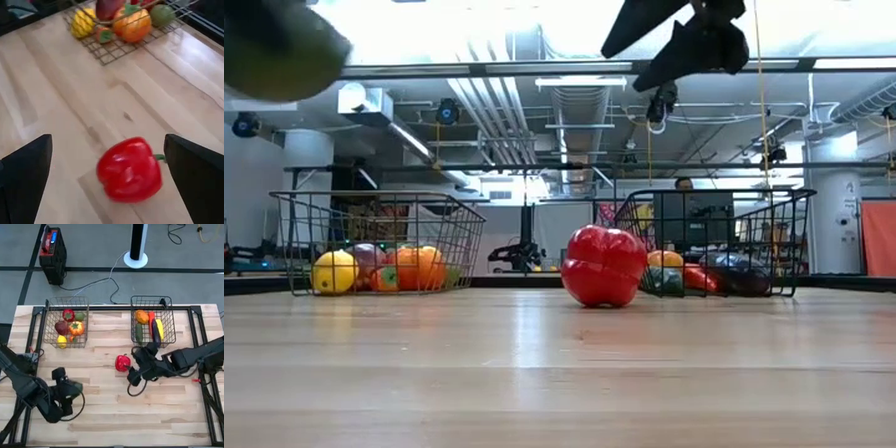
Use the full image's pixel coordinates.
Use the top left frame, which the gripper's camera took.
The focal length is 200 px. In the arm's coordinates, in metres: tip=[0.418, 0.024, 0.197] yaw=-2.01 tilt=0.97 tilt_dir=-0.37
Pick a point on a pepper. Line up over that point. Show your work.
Pepper: at (130, 169)
Spot straight below the gripper: (117, 201)
Error right in the picture ~ 0.018 m
Error up in the picture ~ 0.032 m
Picture right, in the arm's axes = (cos(yaw), sin(yaw)) = (cos(-2.01), sin(-2.01)) = (-0.425, -0.905)
Picture up, in the arm's axes = (-sin(yaw), cos(yaw)) = (0.905, -0.425)
Move = error right * picture right + error up * picture up = 0.018 * (-0.425, -0.905) + 0.032 * (0.905, -0.425) = (0.021, -0.030) m
Goal = tip + move = (0.418, 0.024) + (0.021, -0.030) = (0.439, -0.006) m
Distance to move = sqrt(0.021**2 + (-0.030)**2) = 0.037 m
Lined up already (within 0.02 m)? 0.037 >= 0.02, so no
